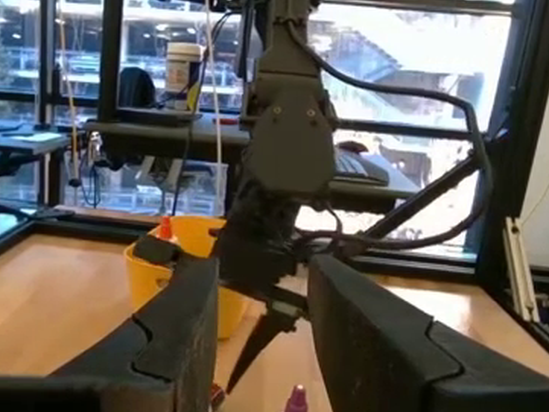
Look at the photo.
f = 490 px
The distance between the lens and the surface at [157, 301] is 7.9 cm.
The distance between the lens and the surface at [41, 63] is 298.9 cm.
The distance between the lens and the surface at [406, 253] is 83.8 cm.
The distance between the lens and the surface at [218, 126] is 101.3 cm.
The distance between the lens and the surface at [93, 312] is 53.8 cm.
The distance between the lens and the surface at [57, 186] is 212.7 cm.
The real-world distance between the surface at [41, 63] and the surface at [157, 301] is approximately 340.0 cm.
